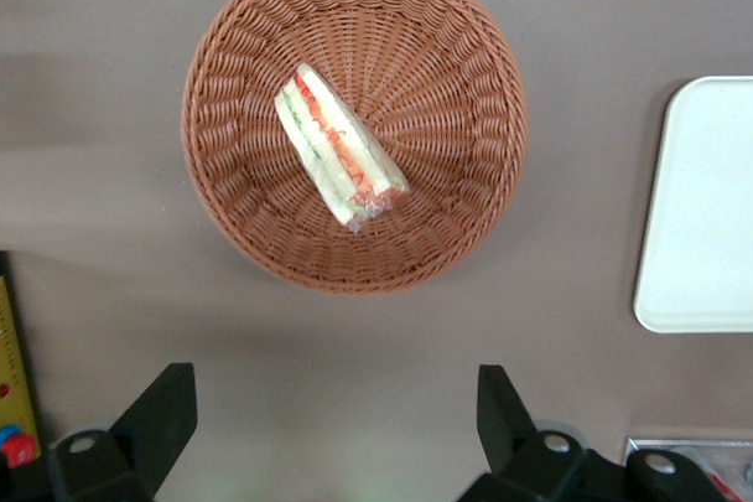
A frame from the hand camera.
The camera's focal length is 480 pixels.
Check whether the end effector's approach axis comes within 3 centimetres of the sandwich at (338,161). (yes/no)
no
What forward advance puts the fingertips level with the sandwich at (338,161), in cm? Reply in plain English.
Looking down the gripper's axis, the fingertips are behind the sandwich at (338,161) by 21.0 centimetres.
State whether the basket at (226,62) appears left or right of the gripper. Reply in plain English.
To grasp the basket at (226,62), the jaws have to slide left.
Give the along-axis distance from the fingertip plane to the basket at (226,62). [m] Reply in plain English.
Counting only the direction the gripper points, the basket at (226,62) is ahead of the jaw tips by 0.268 metres.
